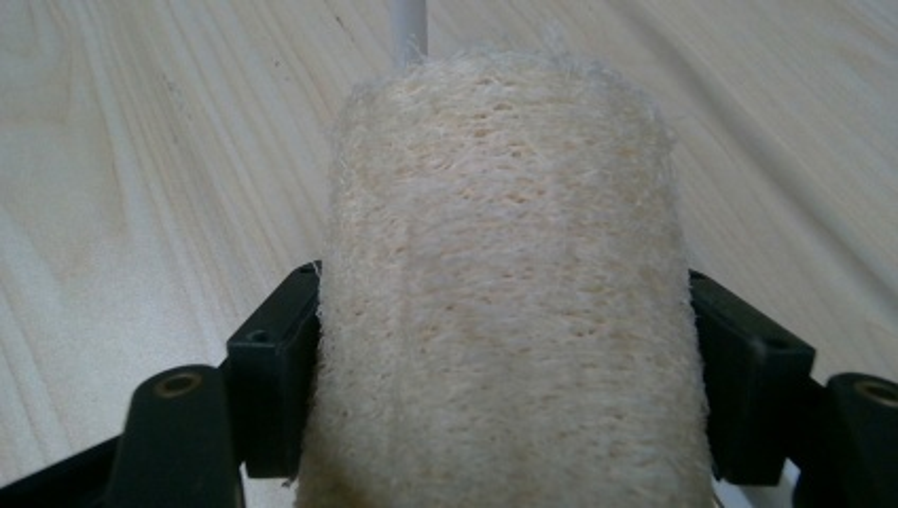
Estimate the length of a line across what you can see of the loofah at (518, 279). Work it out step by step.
Real span ≈ 5.9 cm
Edge pixels: (322, 279), (687, 279)
Apparent span = 687 - 322 = 365 px
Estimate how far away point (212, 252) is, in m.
0.130
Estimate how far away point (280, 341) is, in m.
0.067
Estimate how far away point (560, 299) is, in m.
0.062
